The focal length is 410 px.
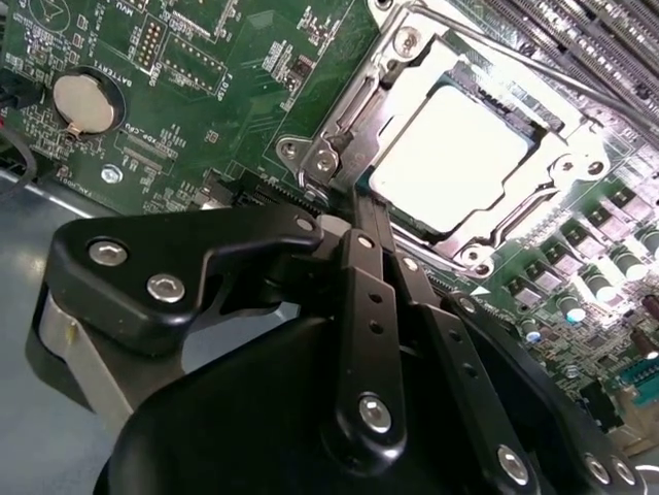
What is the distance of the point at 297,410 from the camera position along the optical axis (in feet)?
0.218

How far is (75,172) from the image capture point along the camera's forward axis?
0.157m

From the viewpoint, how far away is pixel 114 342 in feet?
0.228

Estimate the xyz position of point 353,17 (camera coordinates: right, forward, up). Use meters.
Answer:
(0.008, 0.122, 0.069)

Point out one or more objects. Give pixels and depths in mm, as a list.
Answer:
- cpu (448, 156): 136 mm
- round coin battery (87, 100): 135 mm

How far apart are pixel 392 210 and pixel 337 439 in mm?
105

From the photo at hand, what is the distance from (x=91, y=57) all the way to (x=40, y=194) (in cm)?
5.7

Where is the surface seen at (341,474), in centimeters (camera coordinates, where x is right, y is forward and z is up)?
(0.2, 6.0, -3.4)

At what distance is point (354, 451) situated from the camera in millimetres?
60

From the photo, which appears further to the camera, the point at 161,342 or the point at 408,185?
the point at 408,185

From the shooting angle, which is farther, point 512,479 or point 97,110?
point 97,110

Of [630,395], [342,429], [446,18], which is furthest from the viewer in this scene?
[630,395]

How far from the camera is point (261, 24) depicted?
125 mm

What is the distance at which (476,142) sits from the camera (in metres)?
0.133

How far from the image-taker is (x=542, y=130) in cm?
13.2

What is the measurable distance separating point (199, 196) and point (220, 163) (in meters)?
0.018

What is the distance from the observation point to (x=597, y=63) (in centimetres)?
12.3

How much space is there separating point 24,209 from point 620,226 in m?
0.217
